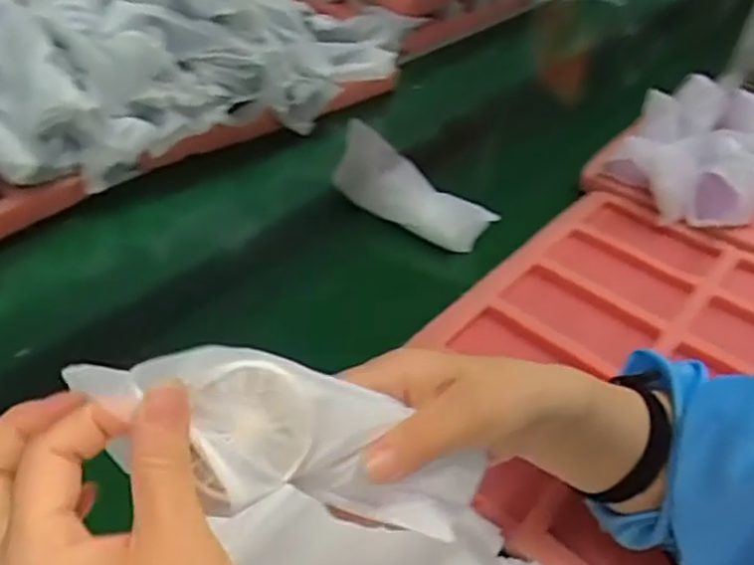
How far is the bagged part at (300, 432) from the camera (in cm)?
27.5
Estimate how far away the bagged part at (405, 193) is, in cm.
74.8
